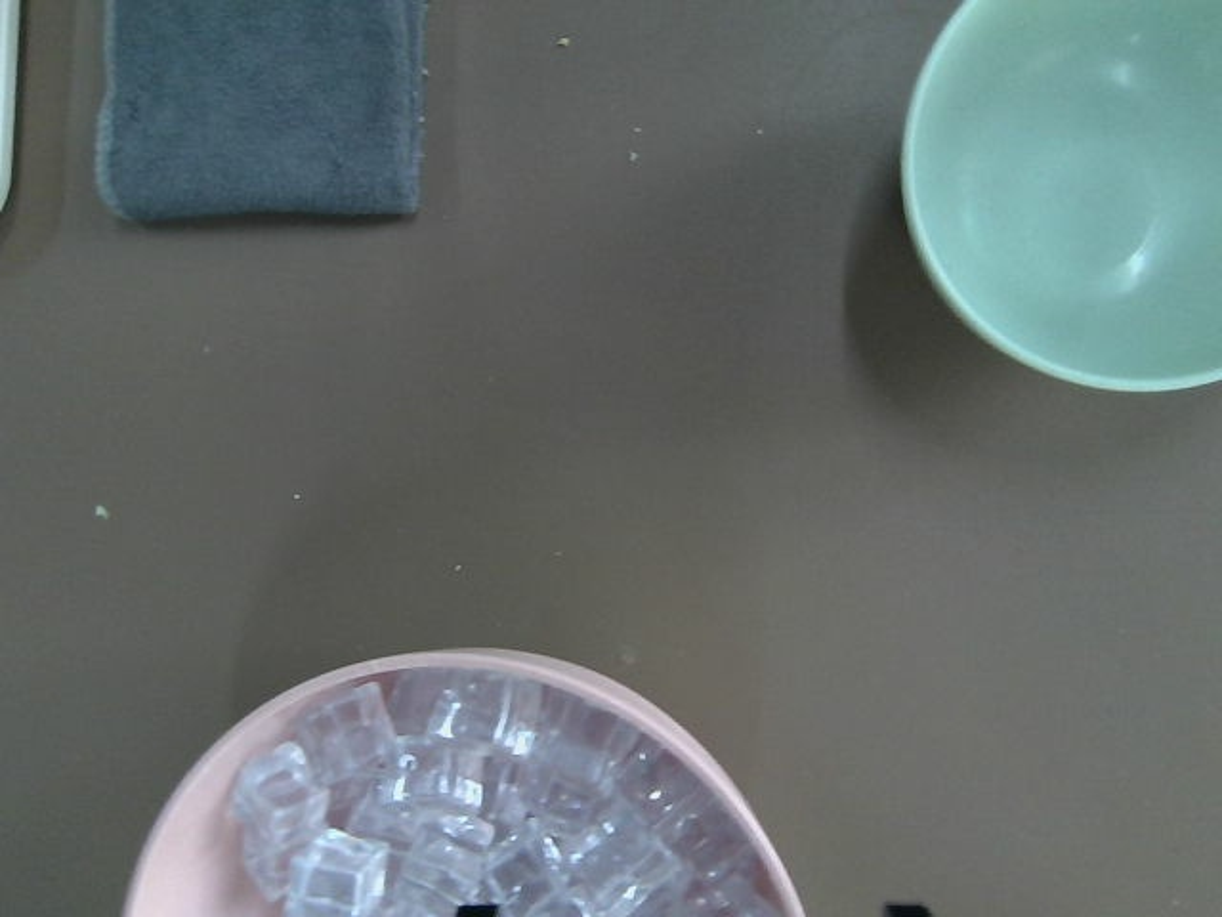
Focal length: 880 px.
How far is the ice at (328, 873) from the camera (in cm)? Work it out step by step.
Actual size ≈ 3.0 cm
Edge pixels: (291, 873), (384, 873)
Apparent size = 384 - 291 = 93 px
Depth = focal length · actual size / apparent size = 880 · 3.0 / 93 = 28.4 cm
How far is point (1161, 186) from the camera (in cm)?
29.7
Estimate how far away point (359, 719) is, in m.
0.271
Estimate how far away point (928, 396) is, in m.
0.315
